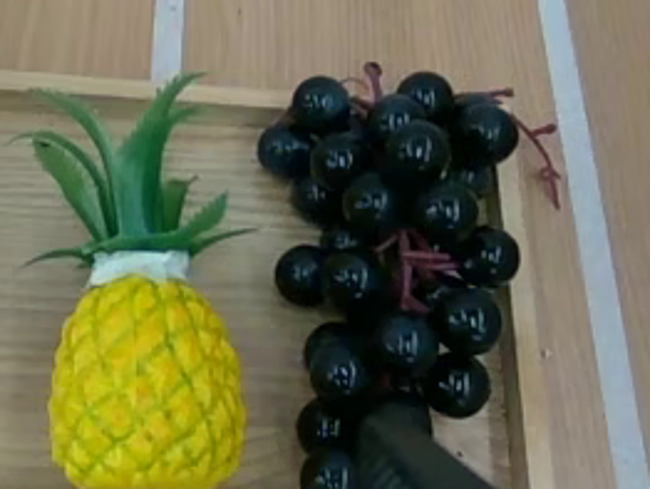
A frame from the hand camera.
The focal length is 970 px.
Find out if the pineapple near 142,383 is farther than 40 cm from the camera
no
I need to know: is the spot at pixel 363,284 nearer the camera than the spot at pixel 646,18 is?
yes
Which lies at the greater depth: the spot at pixel 279,83 or the grapes near 405,254?
the spot at pixel 279,83
Which is farther away in this picture, the spot at pixel 78,440 or the spot at pixel 356,276?
the spot at pixel 356,276
depth from camera for the spot at pixel 418,343
29.5 cm
Compute the depth of the spot at pixel 140,256 in camera coordinates.
28.6 cm
What distance separates the spot at pixel 418,343 from the grapes near 405,254?
3.5 cm
